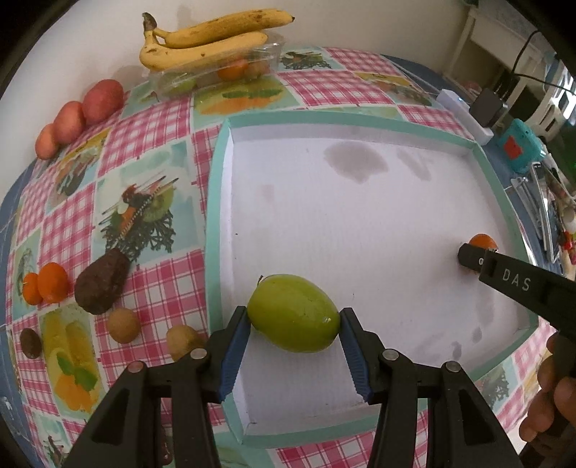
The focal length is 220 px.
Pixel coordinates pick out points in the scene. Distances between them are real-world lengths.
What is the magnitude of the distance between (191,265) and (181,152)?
0.114 metres

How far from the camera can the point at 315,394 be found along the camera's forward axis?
0.119 metres

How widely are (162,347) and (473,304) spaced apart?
25.0cm

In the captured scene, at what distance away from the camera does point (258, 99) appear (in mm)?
202

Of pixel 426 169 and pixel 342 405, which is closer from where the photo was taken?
pixel 342 405

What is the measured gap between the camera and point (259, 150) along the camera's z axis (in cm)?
17.6

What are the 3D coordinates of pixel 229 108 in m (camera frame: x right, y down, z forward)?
(-0.067, -0.157, 0.195)

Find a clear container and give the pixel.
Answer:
(216, 72)

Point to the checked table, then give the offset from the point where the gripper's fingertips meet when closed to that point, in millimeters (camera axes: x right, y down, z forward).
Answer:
(151, 144), offset (-147, -150, 47)

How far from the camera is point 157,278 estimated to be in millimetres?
140

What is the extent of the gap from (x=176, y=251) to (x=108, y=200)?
110 millimetres

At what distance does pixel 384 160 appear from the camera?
18.2 centimetres

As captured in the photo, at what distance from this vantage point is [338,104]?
20.3 centimetres

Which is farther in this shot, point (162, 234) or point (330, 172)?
point (330, 172)

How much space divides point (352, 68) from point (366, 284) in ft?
1.161

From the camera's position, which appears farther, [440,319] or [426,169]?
[426,169]

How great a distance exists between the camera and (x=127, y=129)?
0.624 feet

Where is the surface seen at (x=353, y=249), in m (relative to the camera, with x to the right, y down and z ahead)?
(0.044, -0.003, 0.152)

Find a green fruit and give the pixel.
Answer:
(293, 313)

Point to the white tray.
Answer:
[360,118]

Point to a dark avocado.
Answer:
(100,286)

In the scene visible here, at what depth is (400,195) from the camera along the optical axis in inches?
6.71
